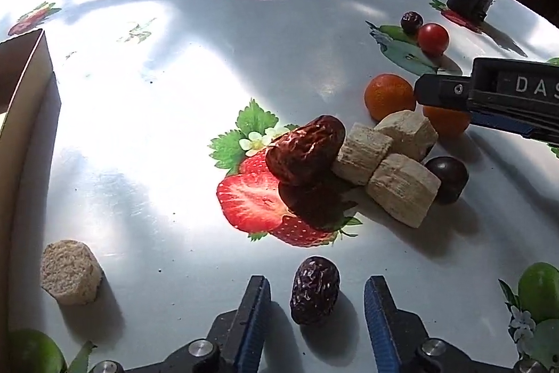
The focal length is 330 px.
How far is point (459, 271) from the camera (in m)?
0.149
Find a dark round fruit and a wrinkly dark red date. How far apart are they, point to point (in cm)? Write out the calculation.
Dark round fruit: pixel (453, 175), depth ≈ 15.5 cm
Wrinkly dark red date: pixel (302, 154), depth ≈ 14.2 cm
Offset across the image ≈ 7.5 cm
Depth offset = 15.5 − 14.2 = 1.3 cm
Distance = √(offset across the image² + depth offset²) = √(7.5² + 1.3²) = 7.6 cm
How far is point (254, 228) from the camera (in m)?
0.142
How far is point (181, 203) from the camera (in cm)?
14.1
